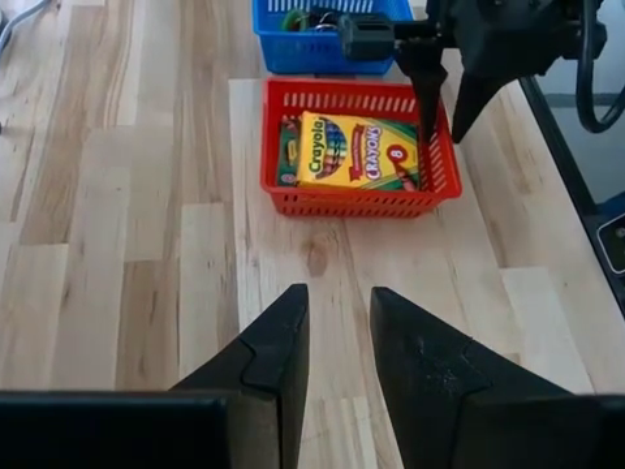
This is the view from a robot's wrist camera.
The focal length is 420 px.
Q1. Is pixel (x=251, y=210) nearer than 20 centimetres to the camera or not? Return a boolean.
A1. false

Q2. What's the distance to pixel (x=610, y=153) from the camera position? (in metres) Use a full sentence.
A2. Pixel (x=610, y=153) sits 1.575 metres from the camera.

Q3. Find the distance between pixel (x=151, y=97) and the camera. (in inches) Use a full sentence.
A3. Looking through the camera, pixel (x=151, y=97) is about 15.9 inches away.

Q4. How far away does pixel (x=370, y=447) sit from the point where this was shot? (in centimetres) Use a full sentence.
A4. Pixel (x=370, y=447) is at a depth of 28.9 centimetres.

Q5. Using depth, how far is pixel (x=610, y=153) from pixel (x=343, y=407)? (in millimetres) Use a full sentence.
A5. The actual distance between pixel (x=610, y=153) and pixel (x=343, y=407) is close to 1722 millimetres.

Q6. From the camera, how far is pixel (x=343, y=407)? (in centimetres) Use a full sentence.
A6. From the lens, pixel (x=343, y=407) is about 29.9 centimetres away.

